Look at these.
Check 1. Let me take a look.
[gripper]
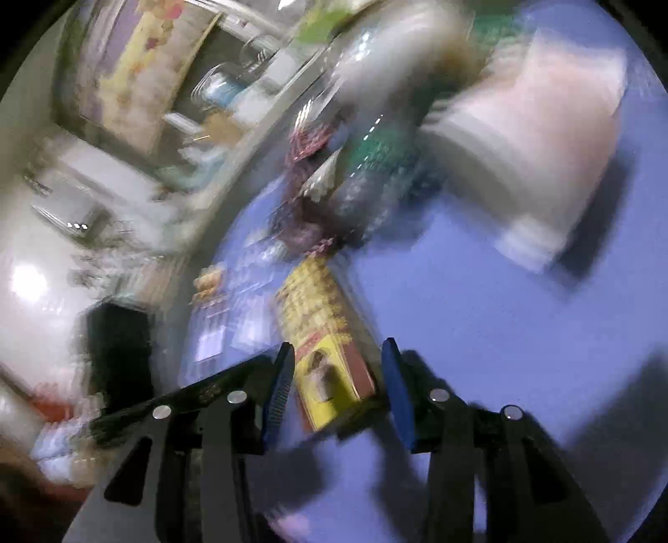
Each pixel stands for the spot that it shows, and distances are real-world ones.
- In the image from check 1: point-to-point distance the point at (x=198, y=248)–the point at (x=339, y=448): 1.185 meters
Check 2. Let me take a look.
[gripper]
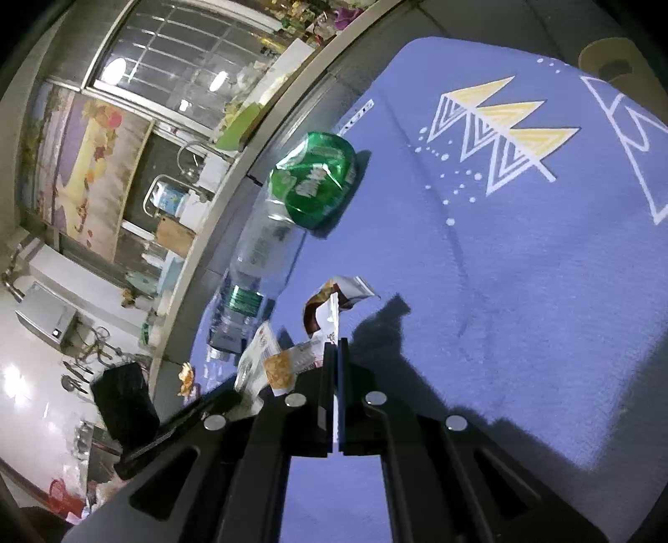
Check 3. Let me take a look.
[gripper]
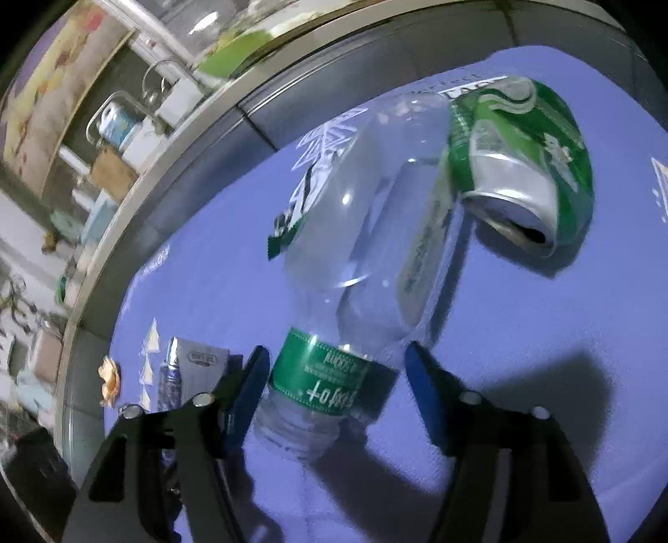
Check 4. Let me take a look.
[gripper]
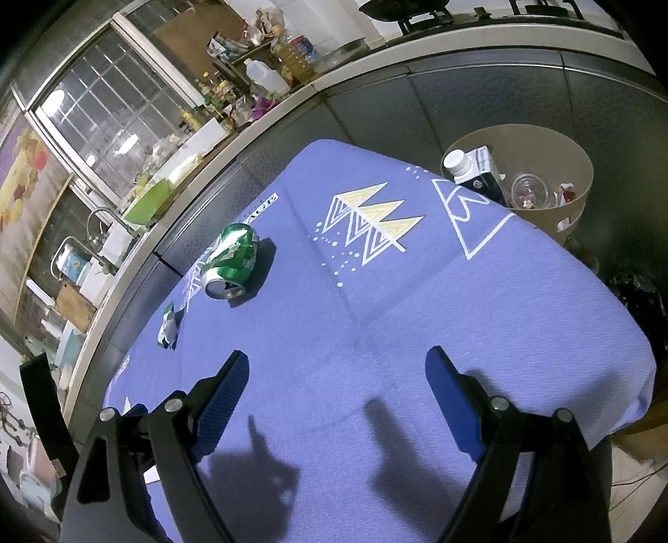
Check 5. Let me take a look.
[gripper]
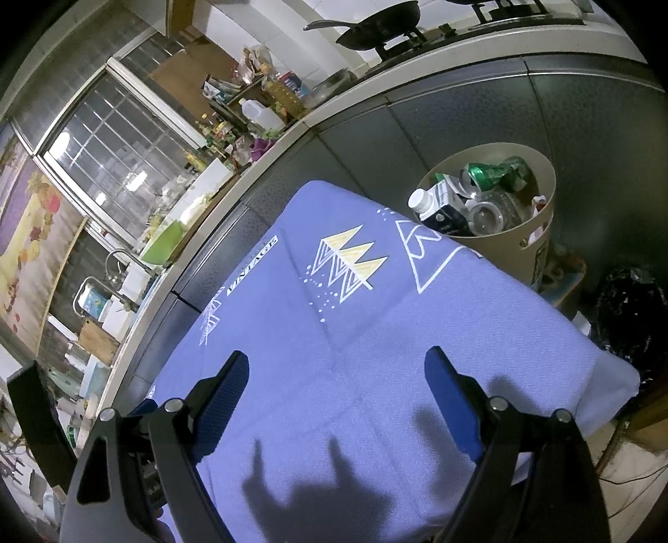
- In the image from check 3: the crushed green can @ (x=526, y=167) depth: 0.072 meters
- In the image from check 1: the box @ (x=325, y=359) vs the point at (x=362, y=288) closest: The box @ (x=325, y=359)
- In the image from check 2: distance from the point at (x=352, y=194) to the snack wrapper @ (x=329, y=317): 0.144 meters
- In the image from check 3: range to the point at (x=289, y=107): 0.425 meters
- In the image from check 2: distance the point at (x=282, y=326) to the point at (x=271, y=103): 0.602 meters
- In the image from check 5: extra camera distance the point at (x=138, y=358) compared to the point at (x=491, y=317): 0.522 meters
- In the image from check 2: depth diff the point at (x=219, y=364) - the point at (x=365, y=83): -0.126 meters
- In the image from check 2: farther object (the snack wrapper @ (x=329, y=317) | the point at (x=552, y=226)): The snack wrapper @ (x=329, y=317)
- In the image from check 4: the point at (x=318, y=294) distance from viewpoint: 0.238 meters
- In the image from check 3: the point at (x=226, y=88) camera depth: 0.356 meters
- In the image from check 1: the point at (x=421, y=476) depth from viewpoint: 0.095 meters
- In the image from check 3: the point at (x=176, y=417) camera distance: 0.062 meters
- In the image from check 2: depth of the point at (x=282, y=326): 0.255 meters
